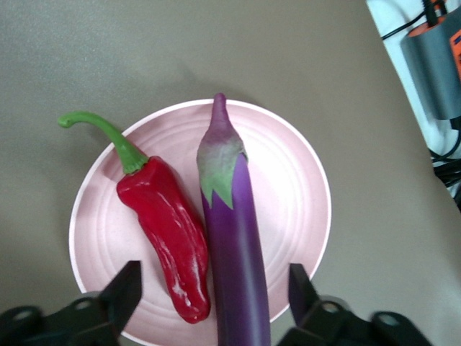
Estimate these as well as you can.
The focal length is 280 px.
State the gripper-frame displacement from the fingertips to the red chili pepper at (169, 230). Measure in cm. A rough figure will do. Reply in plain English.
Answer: The fingertips need to go 3 centimeters to the left, 2 centimeters up and 2 centimeters forward.
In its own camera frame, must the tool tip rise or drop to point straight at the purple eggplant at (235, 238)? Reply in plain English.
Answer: Move the hand up.
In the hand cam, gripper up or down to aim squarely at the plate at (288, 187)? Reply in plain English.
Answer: Up, in its own frame.
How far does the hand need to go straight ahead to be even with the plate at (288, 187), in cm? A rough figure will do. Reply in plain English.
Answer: Roughly 8 centimeters.
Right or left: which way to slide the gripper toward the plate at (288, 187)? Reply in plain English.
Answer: Right, as far as I can tell.
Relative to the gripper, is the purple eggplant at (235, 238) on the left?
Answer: no
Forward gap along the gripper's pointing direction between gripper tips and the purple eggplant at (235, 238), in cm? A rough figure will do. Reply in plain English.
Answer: About 2 centimeters.
